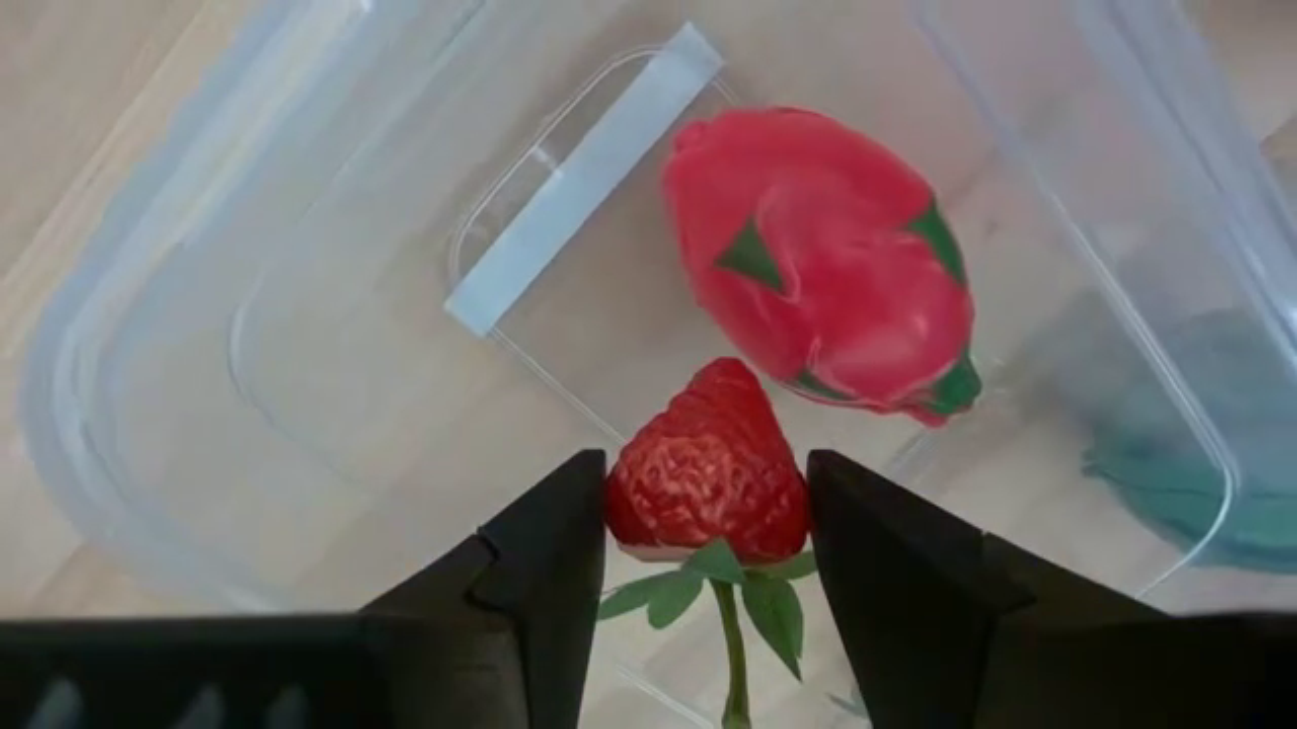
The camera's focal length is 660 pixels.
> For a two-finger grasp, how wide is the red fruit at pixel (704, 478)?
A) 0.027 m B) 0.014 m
A) 0.027 m
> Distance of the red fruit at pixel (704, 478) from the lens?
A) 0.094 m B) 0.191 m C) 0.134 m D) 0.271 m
A) 0.094 m
